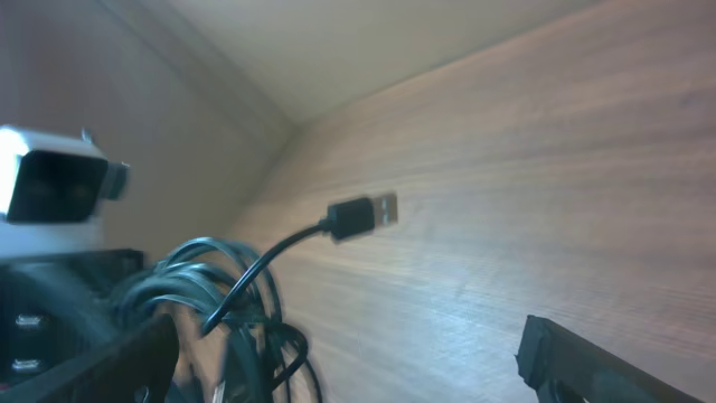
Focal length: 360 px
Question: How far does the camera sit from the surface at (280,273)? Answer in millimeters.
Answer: 547 millimeters

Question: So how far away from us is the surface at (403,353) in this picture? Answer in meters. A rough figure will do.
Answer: 0.31 meters

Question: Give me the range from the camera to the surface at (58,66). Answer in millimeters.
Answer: 726 millimeters

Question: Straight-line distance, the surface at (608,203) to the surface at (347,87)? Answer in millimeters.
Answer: 612 millimeters

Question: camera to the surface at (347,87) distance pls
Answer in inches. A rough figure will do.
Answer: 31 inches

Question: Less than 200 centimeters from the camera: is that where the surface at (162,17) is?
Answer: yes

